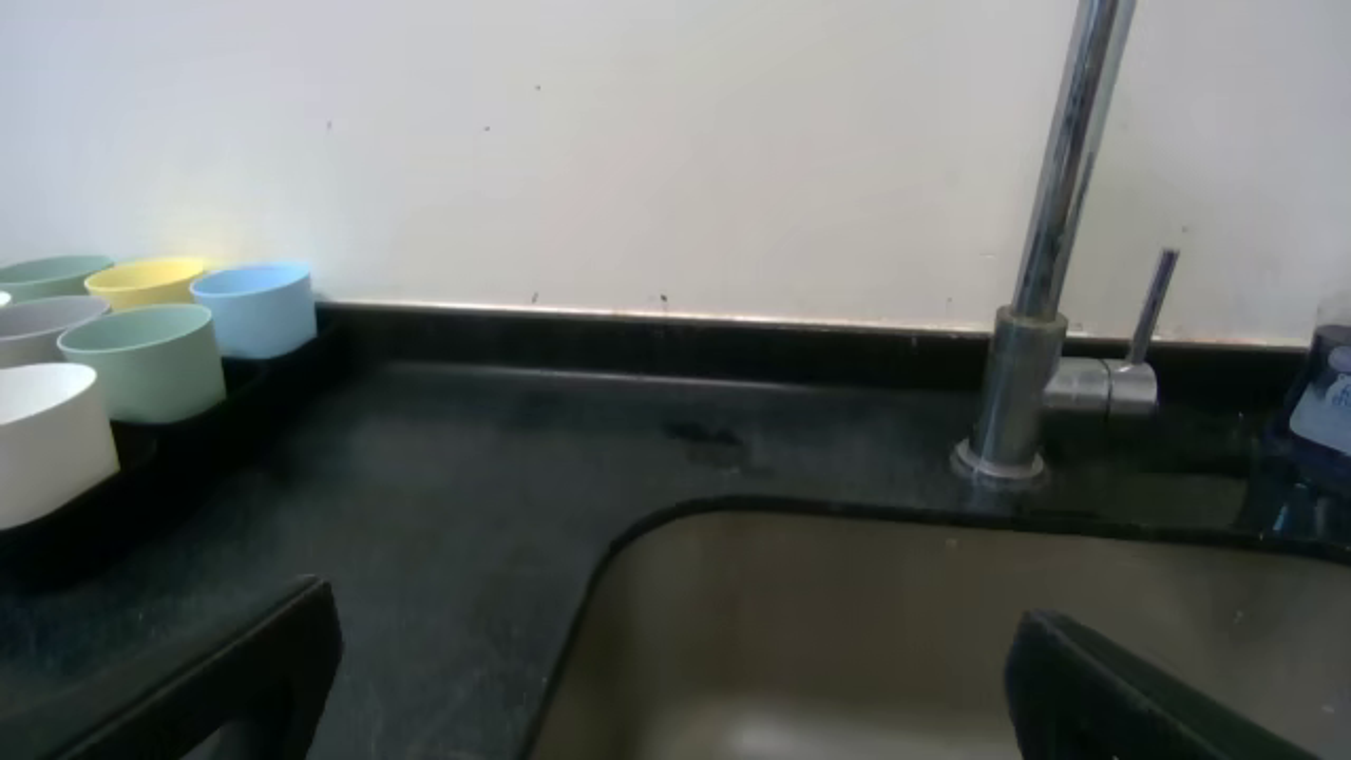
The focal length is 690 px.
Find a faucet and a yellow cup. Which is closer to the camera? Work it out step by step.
Faucet: pixel (1039, 381), depth ≈ 37.8 cm
Yellow cup: pixel (142, 283), depth ≈ 49.5 cm
Compare the depths: 37.8 < 49.5
Closer to the camera: faucet
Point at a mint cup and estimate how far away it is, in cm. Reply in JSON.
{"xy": [148, 347], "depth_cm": 37.3}
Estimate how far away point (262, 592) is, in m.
0.322
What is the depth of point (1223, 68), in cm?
41.0
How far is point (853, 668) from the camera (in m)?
0.347
